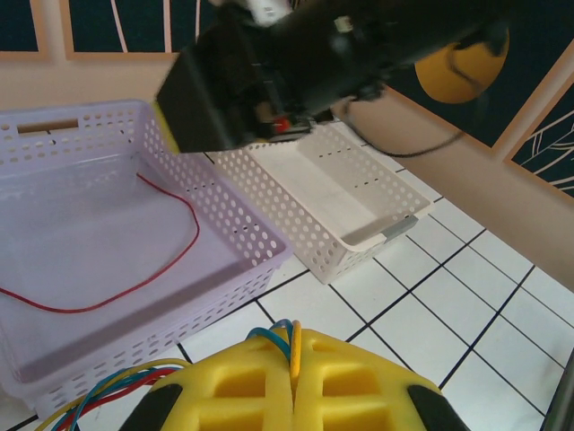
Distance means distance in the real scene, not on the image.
The segment joining point [289, 349] and point [159, 335] has a length of 243 mm.
Point [398, 124] and point [320, 155] sit about 269 mm from each other.
The camera sees point [482, 53] at a depth of 658 mm.
